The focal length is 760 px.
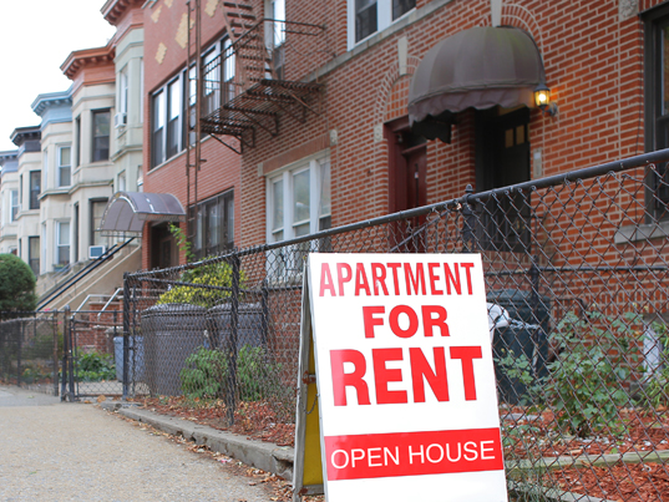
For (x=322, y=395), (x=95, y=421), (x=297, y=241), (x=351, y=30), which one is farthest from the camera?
(x=351, y=30)

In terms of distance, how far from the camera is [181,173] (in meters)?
18.6

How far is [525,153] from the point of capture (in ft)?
31.5

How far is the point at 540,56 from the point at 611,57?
871 millimetres

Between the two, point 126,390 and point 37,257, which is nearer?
point 126,390

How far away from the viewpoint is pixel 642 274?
7.20 m

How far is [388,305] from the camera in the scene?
3.46m

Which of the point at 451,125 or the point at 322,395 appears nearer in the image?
the point at 322,395

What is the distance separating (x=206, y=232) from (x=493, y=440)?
48.6ft

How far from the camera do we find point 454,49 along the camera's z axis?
886 cm

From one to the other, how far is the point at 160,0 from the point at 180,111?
10.4 ft

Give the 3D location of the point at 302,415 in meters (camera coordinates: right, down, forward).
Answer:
(-0.16, 0.84, 3.88)

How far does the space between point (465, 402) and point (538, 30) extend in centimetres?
677

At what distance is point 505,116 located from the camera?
9.85 metres

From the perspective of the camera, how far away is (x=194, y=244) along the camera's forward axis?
18372mm

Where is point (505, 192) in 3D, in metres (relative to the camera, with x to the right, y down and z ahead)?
(0.82, -0.28, 3.69)

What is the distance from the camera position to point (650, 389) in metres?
5.73

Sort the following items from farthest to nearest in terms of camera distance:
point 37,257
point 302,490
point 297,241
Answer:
point 37,257, point 297,241, point 302,490

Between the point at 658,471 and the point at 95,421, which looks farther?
the point at 95,421

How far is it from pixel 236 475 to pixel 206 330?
248 centimetres

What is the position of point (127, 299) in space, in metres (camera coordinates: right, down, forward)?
(-2.52, 0.59, 9.26)

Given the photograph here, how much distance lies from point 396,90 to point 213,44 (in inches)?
284

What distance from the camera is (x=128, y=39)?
25.0 metres
